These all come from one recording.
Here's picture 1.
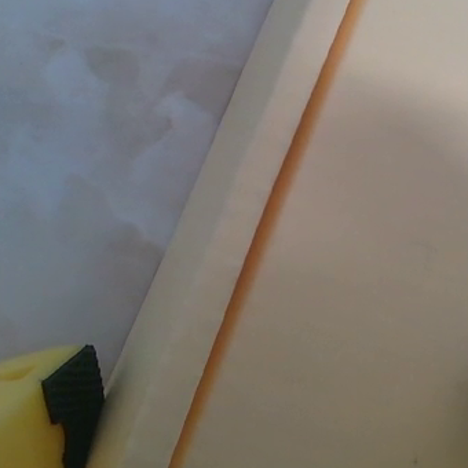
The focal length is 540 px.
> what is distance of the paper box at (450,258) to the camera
Around 91 mm.
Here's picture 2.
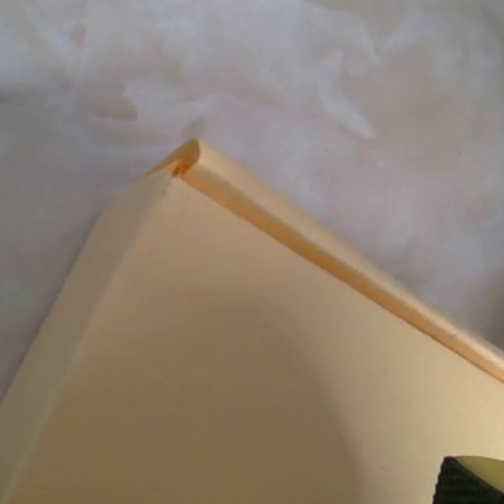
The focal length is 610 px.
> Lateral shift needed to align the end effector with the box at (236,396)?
8 mm right, more or less.
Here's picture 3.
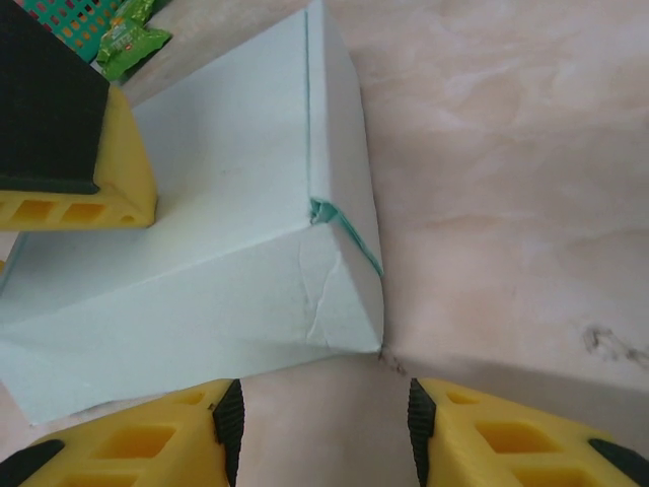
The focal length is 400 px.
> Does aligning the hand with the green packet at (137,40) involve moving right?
no
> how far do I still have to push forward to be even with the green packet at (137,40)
Approximately 317 mm.
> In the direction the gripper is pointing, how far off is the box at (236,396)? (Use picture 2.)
10 mm along the approach axis.
